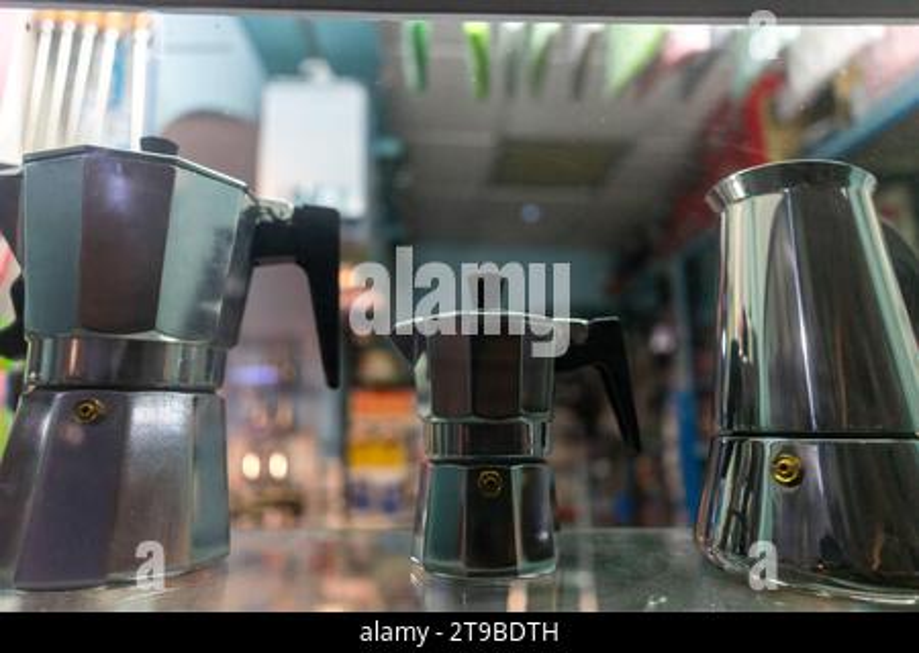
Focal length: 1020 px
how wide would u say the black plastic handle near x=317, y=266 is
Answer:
4.5 cm
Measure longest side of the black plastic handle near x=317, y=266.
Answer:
9.5 cm
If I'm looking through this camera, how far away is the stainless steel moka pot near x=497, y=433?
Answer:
47.7 cm
